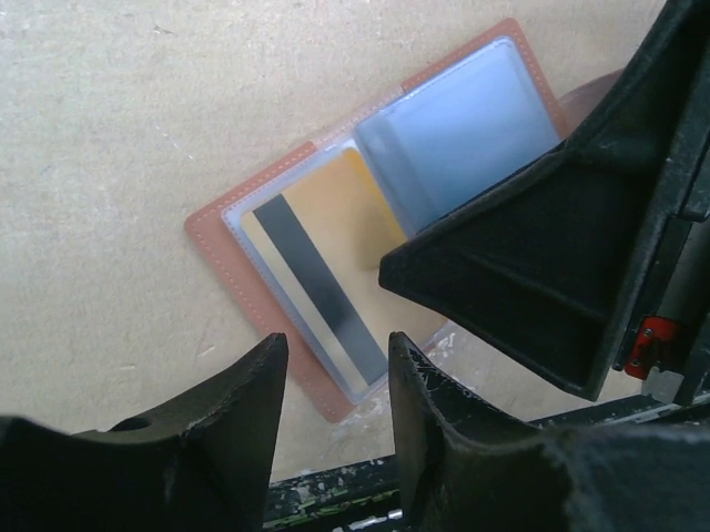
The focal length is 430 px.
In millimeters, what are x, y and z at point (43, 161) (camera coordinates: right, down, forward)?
(-110, -38, 148)

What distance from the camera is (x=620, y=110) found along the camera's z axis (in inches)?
3.61

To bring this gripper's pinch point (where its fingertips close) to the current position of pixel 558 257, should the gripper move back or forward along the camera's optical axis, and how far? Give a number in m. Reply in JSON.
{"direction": "back", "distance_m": 0.031}

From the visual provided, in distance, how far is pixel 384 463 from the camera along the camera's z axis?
201 mm

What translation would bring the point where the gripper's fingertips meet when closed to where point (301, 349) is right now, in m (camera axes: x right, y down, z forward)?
(-0.017, 0.009, 0.033)

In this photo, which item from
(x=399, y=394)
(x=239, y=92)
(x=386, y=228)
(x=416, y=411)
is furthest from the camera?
(x=386, y=228)

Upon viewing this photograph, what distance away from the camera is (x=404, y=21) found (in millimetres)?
173

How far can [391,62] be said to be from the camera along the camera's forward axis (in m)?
0.174

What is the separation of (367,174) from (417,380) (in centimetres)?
10.3

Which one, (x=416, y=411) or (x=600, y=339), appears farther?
(x=600, y=339)

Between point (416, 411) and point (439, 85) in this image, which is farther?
point (439, 85)

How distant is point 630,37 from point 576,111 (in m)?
0.045

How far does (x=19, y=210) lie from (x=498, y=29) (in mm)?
199

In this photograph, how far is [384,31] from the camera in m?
0.171

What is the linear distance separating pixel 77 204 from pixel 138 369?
0.214ft

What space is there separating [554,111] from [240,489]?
19.6cm

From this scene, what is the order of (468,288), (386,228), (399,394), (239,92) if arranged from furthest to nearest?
(386,228) > (239,92) > (468,288) > (399,394)

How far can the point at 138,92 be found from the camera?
0.152 metres

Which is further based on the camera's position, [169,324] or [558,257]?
[169,324]

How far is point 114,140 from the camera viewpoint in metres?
0.153

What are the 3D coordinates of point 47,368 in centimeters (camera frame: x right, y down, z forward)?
(-11.6, 3.7, 15.8)

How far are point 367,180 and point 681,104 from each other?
0.364 ft

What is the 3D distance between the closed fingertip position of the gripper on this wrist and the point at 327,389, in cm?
4.8

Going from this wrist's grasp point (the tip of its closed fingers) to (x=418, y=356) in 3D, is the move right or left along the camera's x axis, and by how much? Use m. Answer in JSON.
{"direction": "right", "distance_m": 0.024}

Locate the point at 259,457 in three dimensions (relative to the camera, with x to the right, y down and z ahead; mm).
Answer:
(-23, 43, 98)

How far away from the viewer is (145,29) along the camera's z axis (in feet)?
0.493

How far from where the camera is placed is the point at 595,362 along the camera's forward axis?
11.1 centimetres
